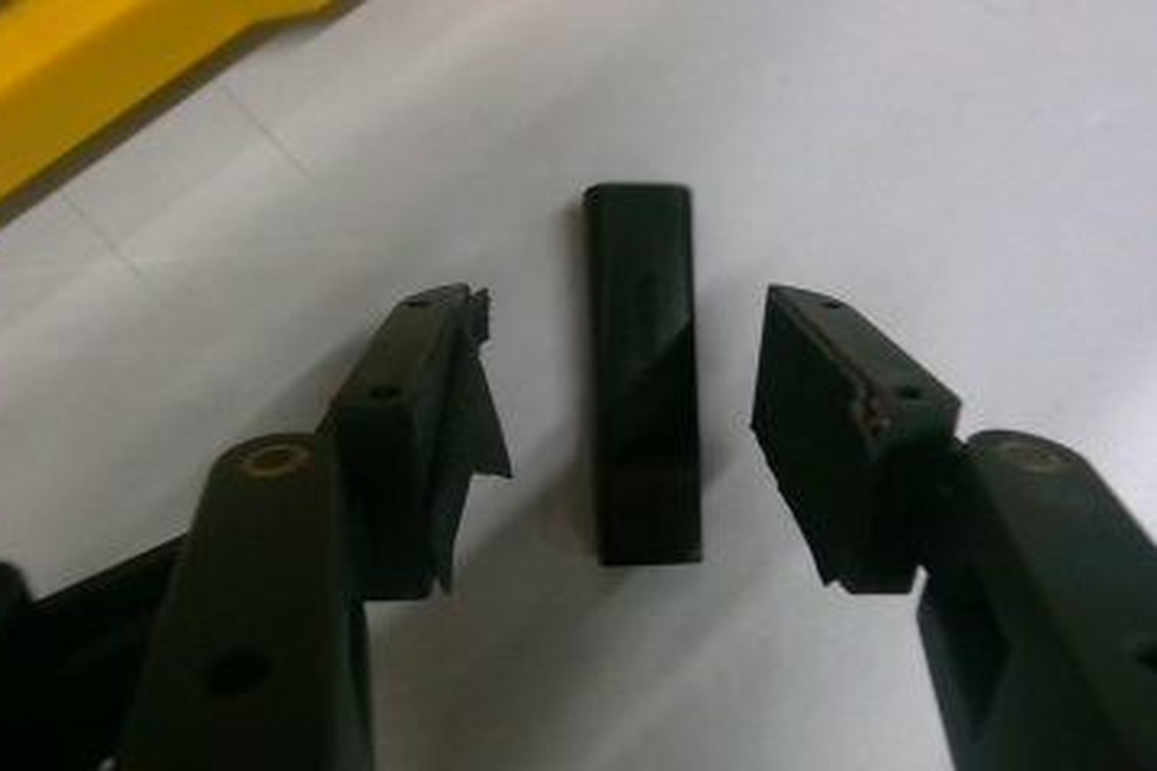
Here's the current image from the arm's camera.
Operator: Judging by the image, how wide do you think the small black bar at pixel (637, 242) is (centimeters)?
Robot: Somewhere near 1.6 centimeters.
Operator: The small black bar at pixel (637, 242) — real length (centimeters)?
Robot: That's around 6.0 centimeters.
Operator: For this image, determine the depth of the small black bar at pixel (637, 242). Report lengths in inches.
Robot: Somewhere near 4.4 inches.
